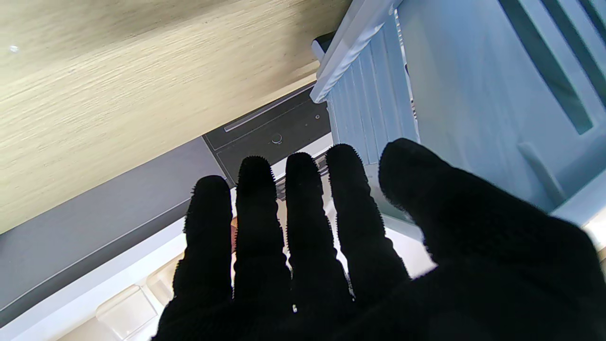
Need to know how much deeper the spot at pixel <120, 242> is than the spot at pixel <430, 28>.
13.2 inches

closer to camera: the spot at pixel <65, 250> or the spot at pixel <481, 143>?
the spot at pixel <481, 143>

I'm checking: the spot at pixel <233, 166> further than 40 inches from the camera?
nope

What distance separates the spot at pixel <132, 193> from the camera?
18.8 inches

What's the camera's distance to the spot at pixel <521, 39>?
4.7 inches

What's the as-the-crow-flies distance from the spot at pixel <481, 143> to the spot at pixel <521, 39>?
2.0 inches

